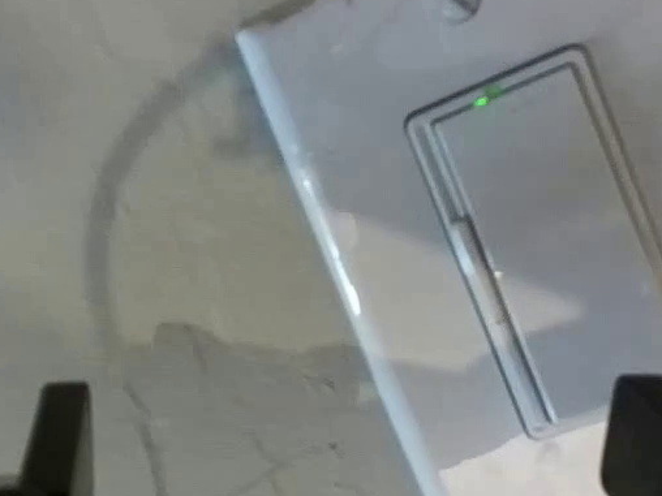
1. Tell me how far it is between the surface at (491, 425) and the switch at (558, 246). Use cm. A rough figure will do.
4cm
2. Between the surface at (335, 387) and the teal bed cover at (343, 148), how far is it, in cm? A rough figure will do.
not found
